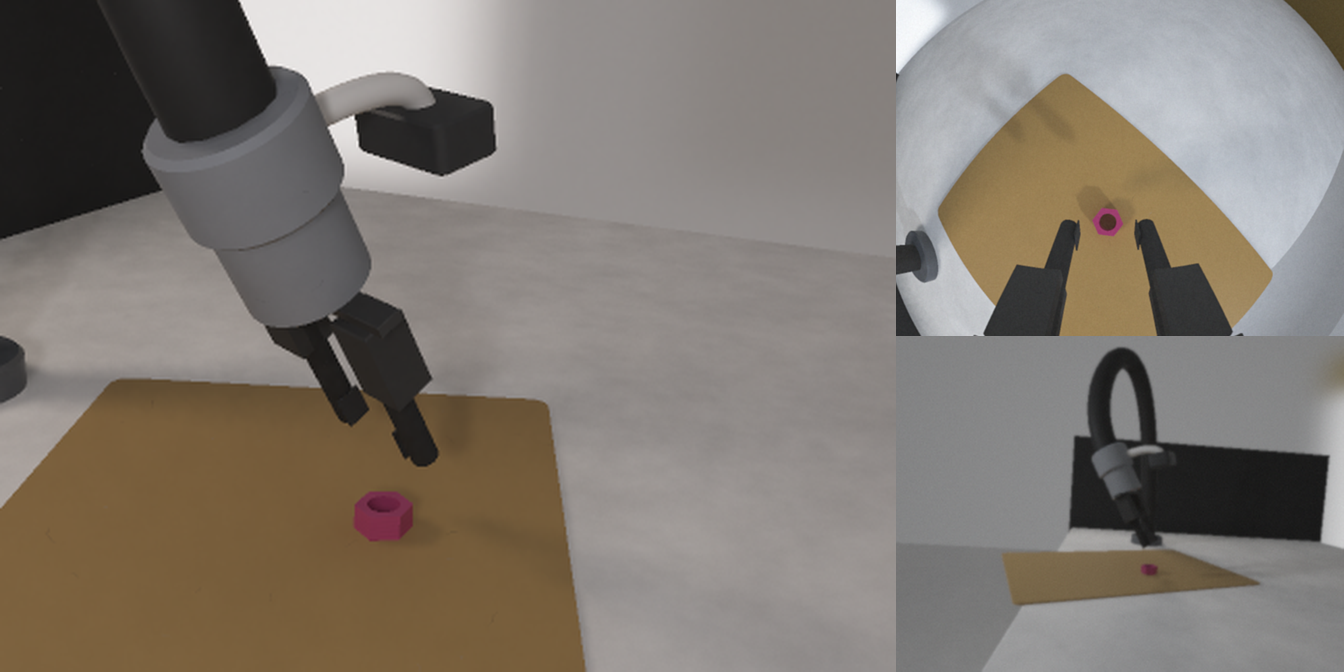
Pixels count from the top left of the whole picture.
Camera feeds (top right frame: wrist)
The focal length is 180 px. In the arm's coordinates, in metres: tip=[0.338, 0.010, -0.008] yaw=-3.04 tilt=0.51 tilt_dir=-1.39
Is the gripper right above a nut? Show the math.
Nut: at (1105, 231)
Going straight down, the gripper lands at: (1109, 221)
Gap right in the picture ≈ -0.003 m
Gap up in the picture ≈ -0.009 m
Picture right, in the arm's axes = (cos(yaw), sin(yaw)) = (cos(-3.04), sin(-3.04)) = (-0.995, -0.101)
Picture up, in the arm's axes = (-sin(yaw), cos(yaw)) = (0.101, -0.995)
Move = gap right × picture right + gap up × picture up = -0.003 × (-0.995, -0.101) + (-0.009) × (0.101, -0.995) = (0.002, 0.009) m
Goal = tip + move = (0.338, 0.010) + (0.002, 0.009) = (0.340, 0.019) m
Distance to move = √(0.002² + 0.009²) = 0.009 m
Lined up (within 0.02 m)? 0.009 < 0.02, so yes
